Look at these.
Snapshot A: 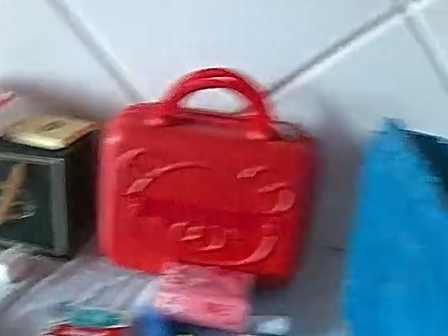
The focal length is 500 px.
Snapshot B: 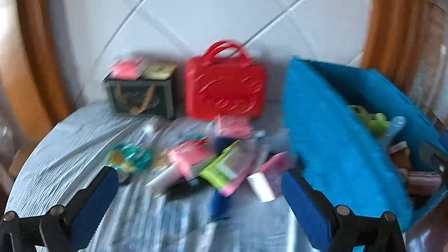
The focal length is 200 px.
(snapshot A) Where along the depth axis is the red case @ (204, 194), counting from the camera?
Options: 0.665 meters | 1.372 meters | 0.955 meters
0.665 meters

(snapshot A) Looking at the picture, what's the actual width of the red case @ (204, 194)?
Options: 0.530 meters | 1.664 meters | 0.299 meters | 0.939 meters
0.299 meters

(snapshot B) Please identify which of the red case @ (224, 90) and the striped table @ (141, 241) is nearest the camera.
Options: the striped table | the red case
the striped table

